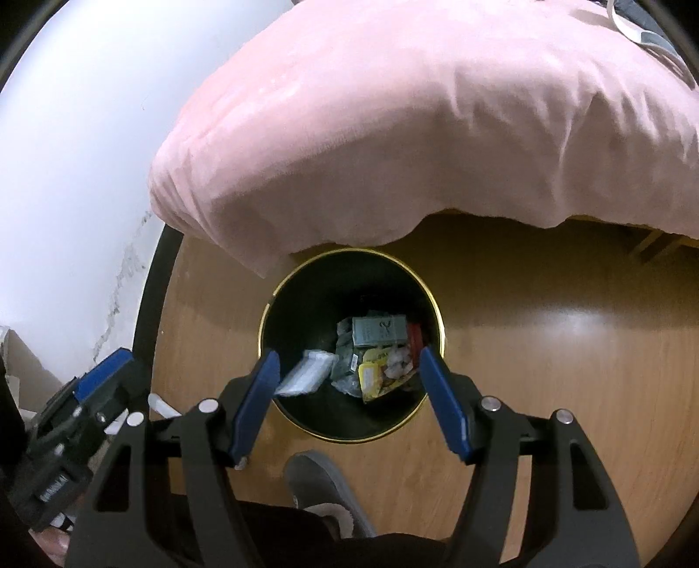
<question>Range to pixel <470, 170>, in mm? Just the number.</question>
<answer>234</answer>
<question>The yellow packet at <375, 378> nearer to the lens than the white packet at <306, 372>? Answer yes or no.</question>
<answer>No.</answer>
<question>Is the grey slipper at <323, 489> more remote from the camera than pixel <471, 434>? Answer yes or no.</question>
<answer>Yes.</answer>
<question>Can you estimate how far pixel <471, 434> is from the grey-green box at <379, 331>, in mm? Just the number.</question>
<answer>425</answer>
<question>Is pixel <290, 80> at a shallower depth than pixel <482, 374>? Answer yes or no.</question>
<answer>Yes.</answer>
